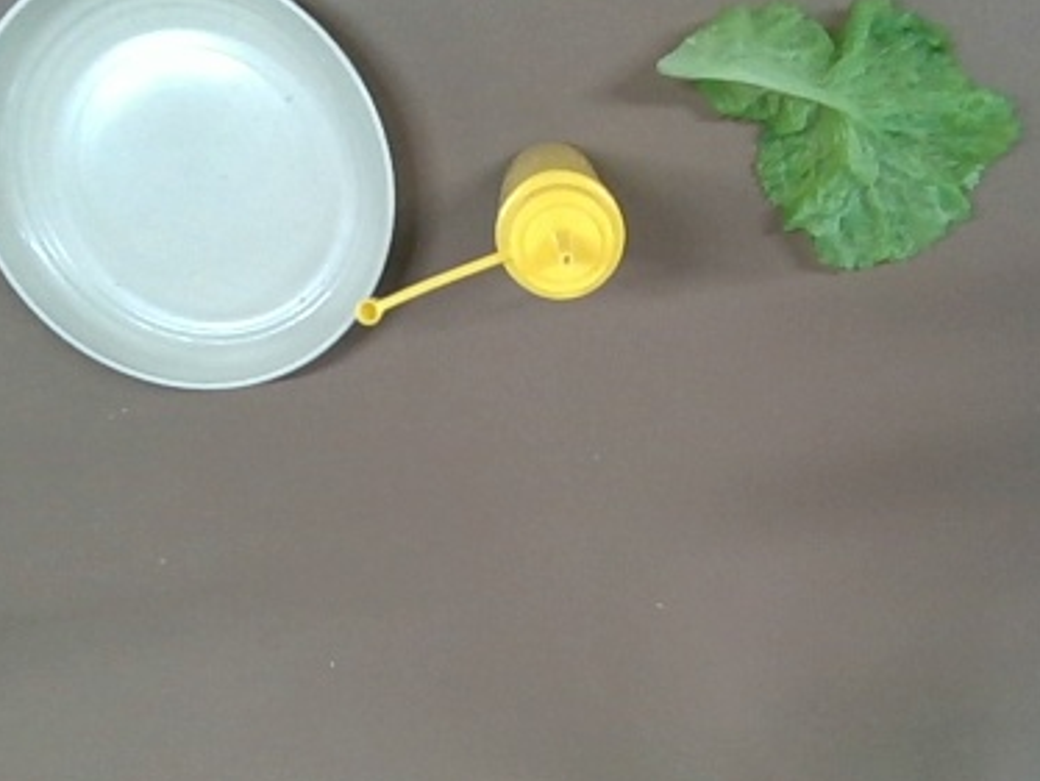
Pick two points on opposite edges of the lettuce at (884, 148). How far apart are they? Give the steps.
Real span ≈ 13.8 cm
Edges: (770, 7), (950, 229)
Span in the image = √((950 - 770)² + (229 - 7)²) = 286 px
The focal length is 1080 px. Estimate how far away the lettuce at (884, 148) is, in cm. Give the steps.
Depth = focal length × real span / span in the image = 1080 × 13.8 / 286 = 52.1 cm
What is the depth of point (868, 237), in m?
0.530
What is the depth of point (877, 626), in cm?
62.4
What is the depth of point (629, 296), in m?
0.550
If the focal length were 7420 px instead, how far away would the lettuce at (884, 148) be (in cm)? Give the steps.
Depth = focal length × real span / span in the image = 7420 × 13.8 / 286 = 358.0 cm
